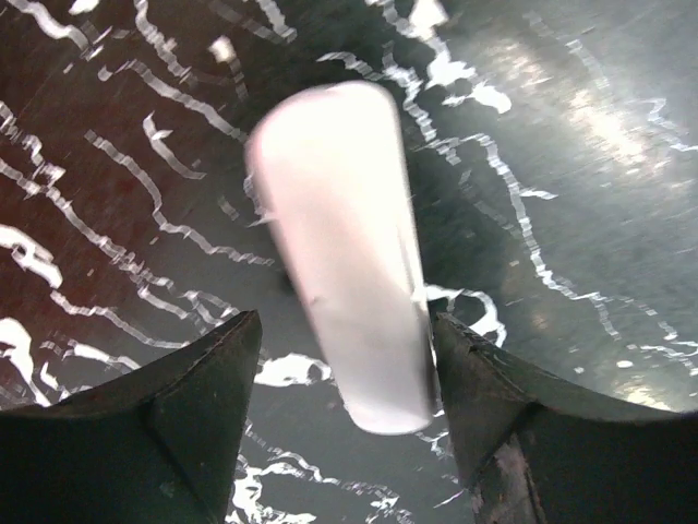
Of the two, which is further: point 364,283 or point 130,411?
point 364,283

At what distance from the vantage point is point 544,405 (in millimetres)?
66

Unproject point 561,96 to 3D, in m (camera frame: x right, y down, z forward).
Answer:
(0.062, -0.050, 0.125)

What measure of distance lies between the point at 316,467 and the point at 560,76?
183mm

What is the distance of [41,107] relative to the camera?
6.05 inches

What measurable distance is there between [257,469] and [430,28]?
19.8 cm

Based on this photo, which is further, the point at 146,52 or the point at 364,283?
the point at 146,52

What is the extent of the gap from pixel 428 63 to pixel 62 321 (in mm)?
186

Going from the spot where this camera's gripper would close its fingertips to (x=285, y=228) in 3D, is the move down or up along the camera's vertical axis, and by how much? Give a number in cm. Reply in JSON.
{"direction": "up", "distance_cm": 2.8}

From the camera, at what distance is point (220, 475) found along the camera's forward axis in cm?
10.4

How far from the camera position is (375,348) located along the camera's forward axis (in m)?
0.117

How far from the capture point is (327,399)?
0.181m

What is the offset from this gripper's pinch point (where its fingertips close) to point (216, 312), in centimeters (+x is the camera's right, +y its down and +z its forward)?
(-5.3, 0.0, 2.4)

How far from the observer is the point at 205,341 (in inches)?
4.34

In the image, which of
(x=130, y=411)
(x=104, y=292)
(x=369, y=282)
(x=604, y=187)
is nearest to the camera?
(x=130, y=411)

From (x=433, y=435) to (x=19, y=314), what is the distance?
194 mm

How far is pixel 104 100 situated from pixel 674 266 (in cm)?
20.2

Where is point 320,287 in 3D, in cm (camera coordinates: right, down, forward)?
(-0.8, 0.6, 10.9)

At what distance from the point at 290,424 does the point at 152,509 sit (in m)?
0.120

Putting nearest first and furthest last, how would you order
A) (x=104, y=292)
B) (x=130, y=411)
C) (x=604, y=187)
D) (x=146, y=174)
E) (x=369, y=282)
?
(x=130, y=411) < (x=369, y=282) < (x=604, y=187) < (x=146, y=174) < (x=104, y=292)

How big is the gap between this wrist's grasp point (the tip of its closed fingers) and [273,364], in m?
0.048

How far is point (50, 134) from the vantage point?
0.515 feet

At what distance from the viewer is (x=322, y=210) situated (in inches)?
3.93

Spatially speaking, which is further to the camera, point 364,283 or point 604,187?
point 604,187

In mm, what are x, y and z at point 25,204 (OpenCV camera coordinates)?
(-131, -25, 170)

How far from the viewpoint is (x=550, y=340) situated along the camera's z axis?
6.05 inches

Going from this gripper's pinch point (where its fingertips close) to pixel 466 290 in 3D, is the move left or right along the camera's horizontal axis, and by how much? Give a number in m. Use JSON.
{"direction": "right", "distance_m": 0.043}
